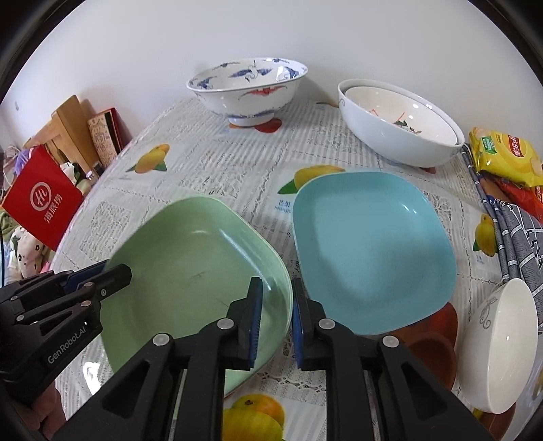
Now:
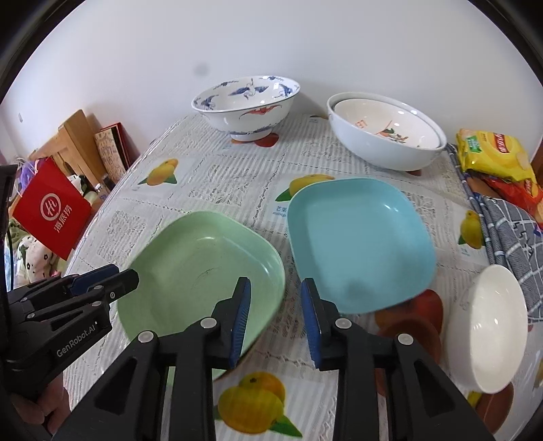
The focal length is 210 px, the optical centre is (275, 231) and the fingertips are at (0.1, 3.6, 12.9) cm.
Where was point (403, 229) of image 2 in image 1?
[421, 232]
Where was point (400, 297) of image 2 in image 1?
[419, 312]
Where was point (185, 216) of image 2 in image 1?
[174, 205]
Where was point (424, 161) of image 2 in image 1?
[441, 158]
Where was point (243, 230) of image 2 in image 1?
[241, 224]
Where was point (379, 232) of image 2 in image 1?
[395, 234]
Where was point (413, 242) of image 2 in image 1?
[432, 248]
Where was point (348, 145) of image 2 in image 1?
[361, 134]
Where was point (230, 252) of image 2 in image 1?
[225, 251]
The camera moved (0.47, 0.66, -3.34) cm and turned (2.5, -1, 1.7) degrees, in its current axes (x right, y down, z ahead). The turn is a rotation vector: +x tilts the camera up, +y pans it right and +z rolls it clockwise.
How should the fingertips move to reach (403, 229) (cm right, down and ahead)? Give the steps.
Same point in image 1: (421, 232)
Lens distortion: too large to triangulate
Depth ≈ 19.9 cm
Right of the camera ≈ 13.9 cm
Down from the camera ≈ -0.2 cm
From the fingertips = (right, down, depth) − fingertips = (13.9, -0.2, 19.9) − (0.1, 3.6, 12.9) = (13.8, -3.8, 7.0) cm
Between the fingers? no
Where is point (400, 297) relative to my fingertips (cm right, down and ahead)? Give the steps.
Same point in image 1: (419, 312)
Lens distortion: too large to triangulate
Depth ≈ 15.0 cm
Right of the camera ≈ 10.7 cm
Down from the camera ≈ 5.7 cm
From the fingertips = (right, down, depth) − fingertips = (10.7, 5.7, 15.0) − (0.1, 3.6, 12.9) = (10.6, 2.1, 2.1) cm
Between the fingers? no
